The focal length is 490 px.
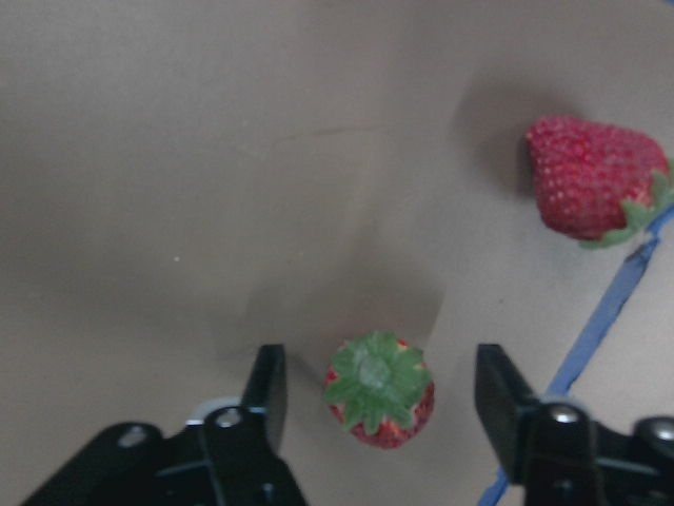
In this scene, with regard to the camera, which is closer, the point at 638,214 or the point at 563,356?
the point at 638,214

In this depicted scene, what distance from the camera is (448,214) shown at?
14.1cm

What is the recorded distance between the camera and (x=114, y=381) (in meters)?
0.14

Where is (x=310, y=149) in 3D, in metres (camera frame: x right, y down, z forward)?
(-0.009, -0.026, 0.126)

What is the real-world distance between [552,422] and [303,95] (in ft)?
0.31

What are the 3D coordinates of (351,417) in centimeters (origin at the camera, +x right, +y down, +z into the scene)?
(0.1, 4.5, 13.2)

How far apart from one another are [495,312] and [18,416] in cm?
14.9

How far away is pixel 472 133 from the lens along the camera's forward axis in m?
0.13

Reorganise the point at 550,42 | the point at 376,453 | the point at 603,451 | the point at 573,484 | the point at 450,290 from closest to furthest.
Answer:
the point at 573,484, the point at 603,451, the point at 550,42, the point at 450,290, the point at 376,453

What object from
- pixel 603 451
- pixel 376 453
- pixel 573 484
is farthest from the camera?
pixel 376 453

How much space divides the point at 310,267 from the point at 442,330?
49mm

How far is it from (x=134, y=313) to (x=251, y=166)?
5.3cm

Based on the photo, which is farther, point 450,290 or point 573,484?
point 450,290

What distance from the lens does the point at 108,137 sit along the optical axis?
0.12 metres

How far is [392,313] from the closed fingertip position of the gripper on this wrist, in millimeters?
21

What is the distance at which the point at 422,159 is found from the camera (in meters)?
0.13

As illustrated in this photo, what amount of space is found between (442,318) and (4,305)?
12.4cm

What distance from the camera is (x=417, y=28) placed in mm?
119

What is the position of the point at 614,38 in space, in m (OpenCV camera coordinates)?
(0.070, -0.056, 0.128)

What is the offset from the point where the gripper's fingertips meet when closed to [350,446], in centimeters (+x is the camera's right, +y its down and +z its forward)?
(-1.0, 3.0, 1.3)

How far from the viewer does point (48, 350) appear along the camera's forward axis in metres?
0.14

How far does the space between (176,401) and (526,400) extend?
4.00 inches

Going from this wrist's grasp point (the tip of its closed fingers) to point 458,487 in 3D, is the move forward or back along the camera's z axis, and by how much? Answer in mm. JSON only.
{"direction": "forward", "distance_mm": 32}

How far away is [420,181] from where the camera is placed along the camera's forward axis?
0.14 meters

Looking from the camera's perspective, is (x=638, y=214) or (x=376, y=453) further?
(x=376, y=453)

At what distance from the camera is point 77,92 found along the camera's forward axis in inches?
4.42

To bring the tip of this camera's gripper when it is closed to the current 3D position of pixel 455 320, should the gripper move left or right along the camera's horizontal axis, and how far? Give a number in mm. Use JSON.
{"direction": "right", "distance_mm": 23}
